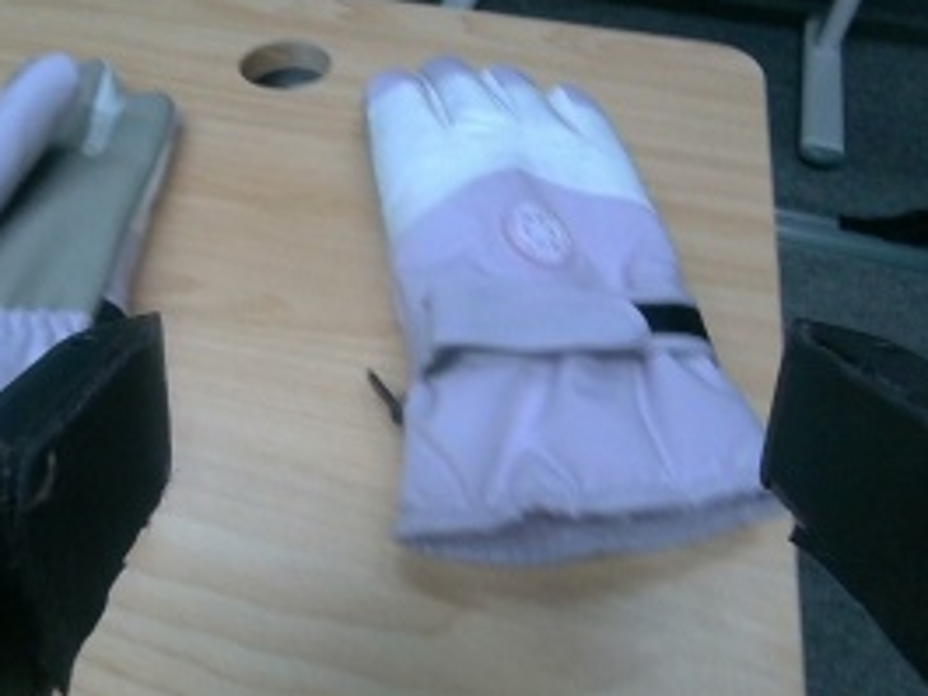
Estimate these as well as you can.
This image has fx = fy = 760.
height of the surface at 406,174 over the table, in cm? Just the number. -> 3.1
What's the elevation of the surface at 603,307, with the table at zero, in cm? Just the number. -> 3.9
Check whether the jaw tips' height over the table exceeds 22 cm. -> No
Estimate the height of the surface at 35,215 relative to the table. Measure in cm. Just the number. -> 1.9
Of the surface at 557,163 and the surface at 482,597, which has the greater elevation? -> surface at 557,163
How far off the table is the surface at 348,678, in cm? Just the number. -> 0.0
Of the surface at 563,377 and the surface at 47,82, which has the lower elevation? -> surface at 563,377
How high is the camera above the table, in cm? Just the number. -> 22.1
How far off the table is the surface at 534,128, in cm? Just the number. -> 3.7
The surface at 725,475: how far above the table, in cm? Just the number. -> 3.4
